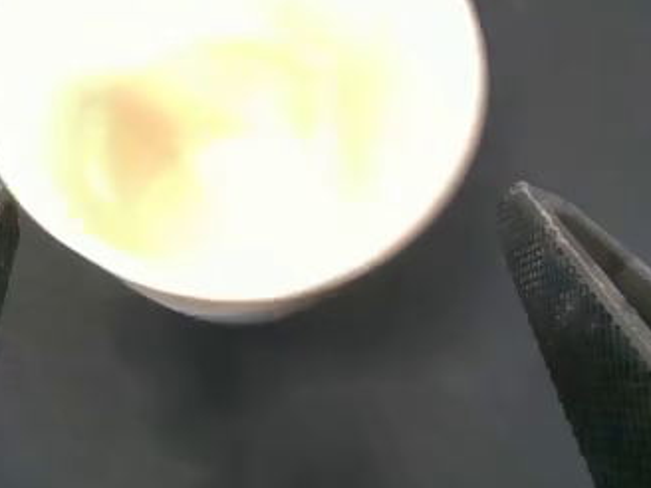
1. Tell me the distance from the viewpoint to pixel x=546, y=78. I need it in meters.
0.209 m
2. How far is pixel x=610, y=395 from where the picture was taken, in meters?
0.097 m
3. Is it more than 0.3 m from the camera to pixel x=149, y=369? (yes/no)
No
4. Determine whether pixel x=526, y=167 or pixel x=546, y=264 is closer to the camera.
Pixel x=546, y=264
